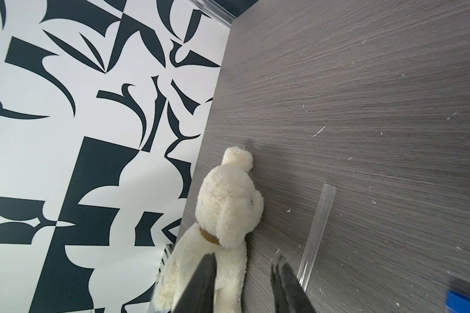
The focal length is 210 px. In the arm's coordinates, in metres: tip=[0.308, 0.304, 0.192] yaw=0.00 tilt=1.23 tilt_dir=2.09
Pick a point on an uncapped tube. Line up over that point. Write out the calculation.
Uncapped tube: pixel (316, 231)
Going straight down, the gripper lands at: (252, 264)
Offset right in the picture ≈ -0.099 m, after correcting for the viewing angle (in raw pixels, the point is right of the landing spot)
Offset up in the picture ≈ 0.037 m
Picture right, in the arm's axes = (cos(yaw), sin(yaw)) = (cos(0.00), sin(0.00)) = (1.000, 0.000)
Picture up, in the arm's axes = (-sin(yaw), cos(yaw)) = (0.000, 1.000)
Move = offset right × picture right + offset up × picture up = -0.099 × (1.000, 0.000) + 0.037 × (0.000, 1.000) = (-0.099, 0.037) m
Target = tip + move = (0.308, 0.304) + (-0.099, 0.037) = (0.209, 0.341) m
Distance to move = √((-0.099)² + 0.037²) = 0.106 m
Already lined up (within 0.02 m)? 0.106 ≥ 0.02, so no
